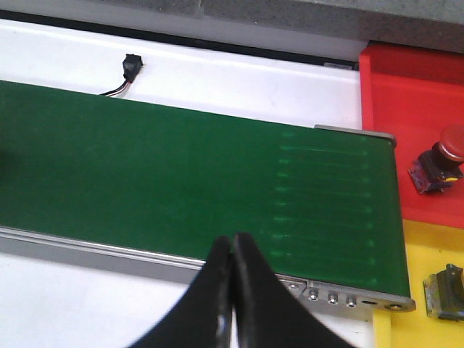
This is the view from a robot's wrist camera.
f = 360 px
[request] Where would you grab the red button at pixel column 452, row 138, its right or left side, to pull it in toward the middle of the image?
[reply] left
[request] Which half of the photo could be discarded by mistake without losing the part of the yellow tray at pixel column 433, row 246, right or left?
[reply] left
